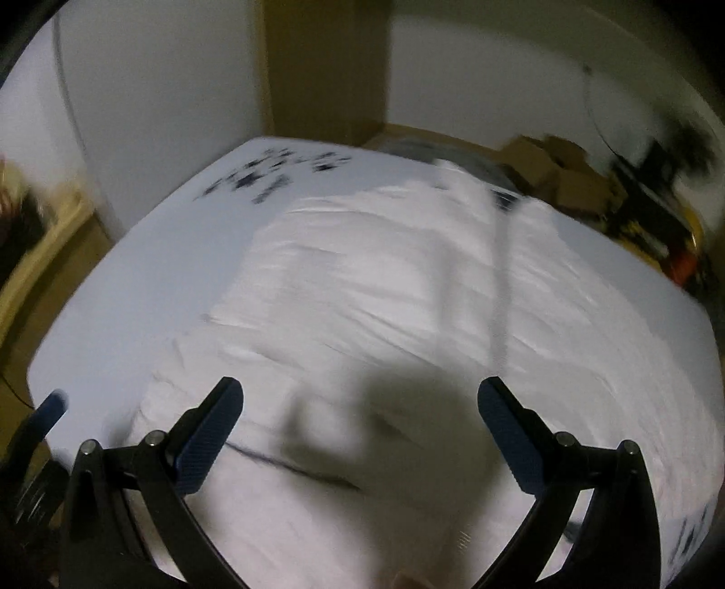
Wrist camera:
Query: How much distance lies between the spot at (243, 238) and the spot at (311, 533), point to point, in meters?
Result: 0.335 m
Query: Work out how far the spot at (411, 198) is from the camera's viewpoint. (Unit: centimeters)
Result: 34.8 cm
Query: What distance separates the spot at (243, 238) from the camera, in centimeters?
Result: 33.6 cm
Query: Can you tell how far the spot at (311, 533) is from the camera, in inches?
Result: 5.2 in
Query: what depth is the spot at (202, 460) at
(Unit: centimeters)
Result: 6.5 cm
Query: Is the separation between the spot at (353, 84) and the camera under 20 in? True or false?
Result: false
